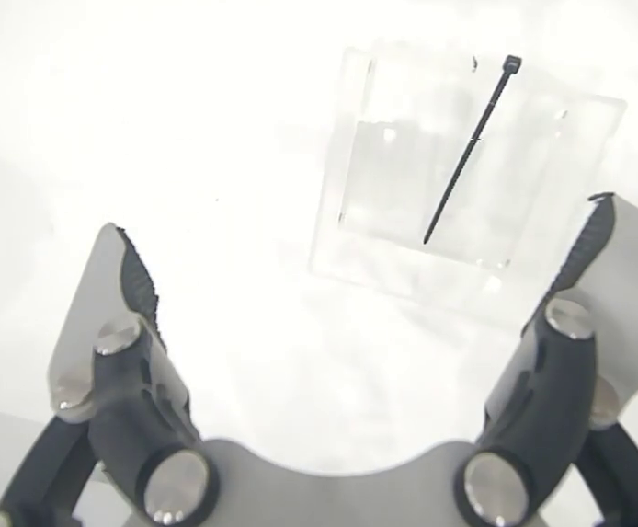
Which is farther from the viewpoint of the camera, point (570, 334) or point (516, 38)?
point (516, 38)

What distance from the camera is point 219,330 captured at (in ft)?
0.904

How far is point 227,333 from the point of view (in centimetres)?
27.5

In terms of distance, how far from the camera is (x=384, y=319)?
233mm

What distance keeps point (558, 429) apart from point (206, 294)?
22.3 cm

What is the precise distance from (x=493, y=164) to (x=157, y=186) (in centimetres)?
17.8

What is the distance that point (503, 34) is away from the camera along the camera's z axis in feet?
0.472

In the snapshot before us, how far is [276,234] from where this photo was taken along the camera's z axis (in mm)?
227

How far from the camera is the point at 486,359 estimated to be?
0.736ft

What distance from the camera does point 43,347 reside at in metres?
0.335

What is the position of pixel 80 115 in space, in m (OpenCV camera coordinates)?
(-0.126, -0.082, 0.227)

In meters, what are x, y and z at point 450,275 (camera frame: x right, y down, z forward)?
(0.069, 0.005, 0.206)

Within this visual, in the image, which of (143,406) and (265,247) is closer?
(143,406)

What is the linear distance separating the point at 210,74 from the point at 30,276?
200mm

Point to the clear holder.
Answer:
(583, 147)

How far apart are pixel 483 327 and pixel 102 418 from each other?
184mm

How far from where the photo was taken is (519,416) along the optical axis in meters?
0.070

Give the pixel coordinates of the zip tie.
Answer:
[472,150]

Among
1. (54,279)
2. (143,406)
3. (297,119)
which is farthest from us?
(54,279)
